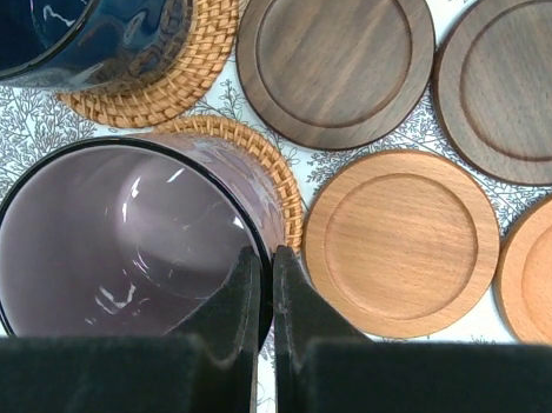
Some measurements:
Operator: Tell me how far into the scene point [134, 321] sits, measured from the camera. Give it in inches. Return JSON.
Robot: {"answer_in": 7.4}
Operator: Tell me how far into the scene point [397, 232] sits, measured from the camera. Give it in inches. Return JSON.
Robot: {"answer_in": 8.5}
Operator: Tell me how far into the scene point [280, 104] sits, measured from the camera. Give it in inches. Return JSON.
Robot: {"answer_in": 8.4}
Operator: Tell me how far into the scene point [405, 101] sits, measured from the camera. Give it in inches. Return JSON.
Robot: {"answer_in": 8.1}
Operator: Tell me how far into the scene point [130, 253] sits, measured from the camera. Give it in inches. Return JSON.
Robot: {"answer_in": 7.9}
